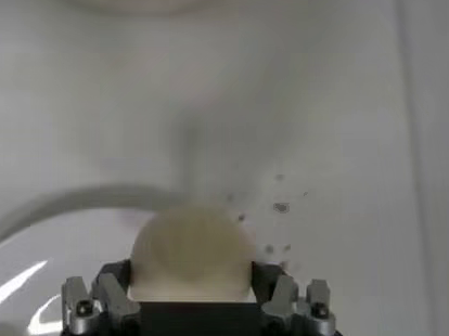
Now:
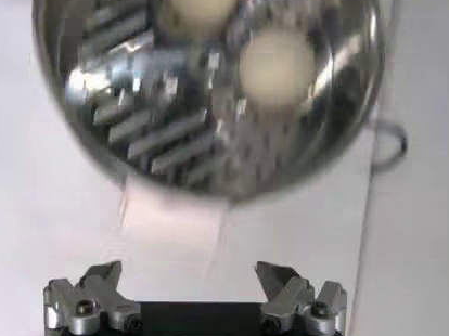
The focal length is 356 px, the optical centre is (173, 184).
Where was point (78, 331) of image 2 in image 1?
on the gripper
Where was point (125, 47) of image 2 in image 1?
out of view
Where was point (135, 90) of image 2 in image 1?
out of view
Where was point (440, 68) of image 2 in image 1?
out of view
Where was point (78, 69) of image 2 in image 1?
out of view
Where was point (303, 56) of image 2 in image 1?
out of view
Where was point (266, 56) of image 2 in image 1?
out of view
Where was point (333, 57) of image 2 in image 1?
out of view
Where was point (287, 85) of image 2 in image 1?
out of view
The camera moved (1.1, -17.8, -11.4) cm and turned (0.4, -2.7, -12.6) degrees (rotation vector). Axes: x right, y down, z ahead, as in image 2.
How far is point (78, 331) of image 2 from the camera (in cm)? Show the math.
Same point in image 1: it moves with the camera, so can't triangulate
Depth by eye ~ 13.6 cm
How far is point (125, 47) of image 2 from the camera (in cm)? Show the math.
Same point in image 1: out of view, so can't triangulate
Depth by eye ~ 35.3 cm
